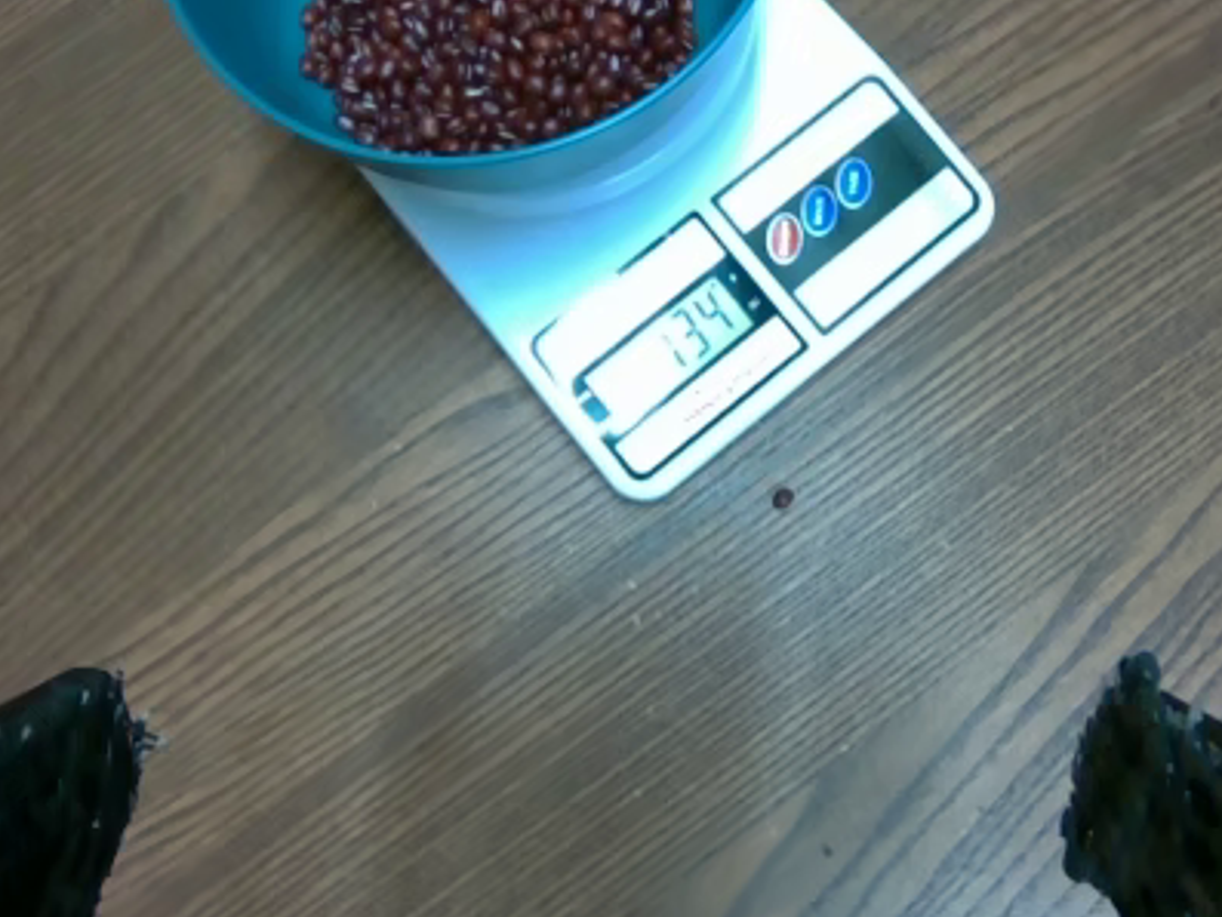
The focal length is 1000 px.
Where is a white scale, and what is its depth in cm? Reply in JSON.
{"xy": [691, 275], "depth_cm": 31.0}
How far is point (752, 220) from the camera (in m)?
0.312
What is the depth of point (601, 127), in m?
0.238
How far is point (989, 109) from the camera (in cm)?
33.6
